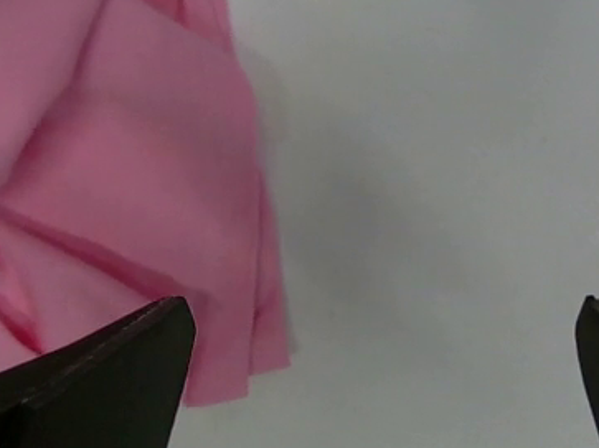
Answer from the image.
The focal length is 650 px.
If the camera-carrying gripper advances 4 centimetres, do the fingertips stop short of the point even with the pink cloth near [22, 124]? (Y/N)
Y.
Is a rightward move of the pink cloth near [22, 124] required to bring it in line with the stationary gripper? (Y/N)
Y.
